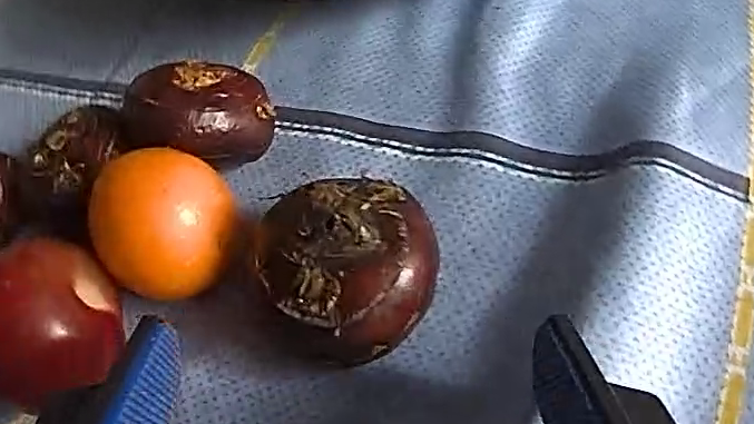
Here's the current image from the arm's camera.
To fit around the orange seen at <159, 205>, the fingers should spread 35 mm.
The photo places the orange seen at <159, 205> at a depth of 146 mm.
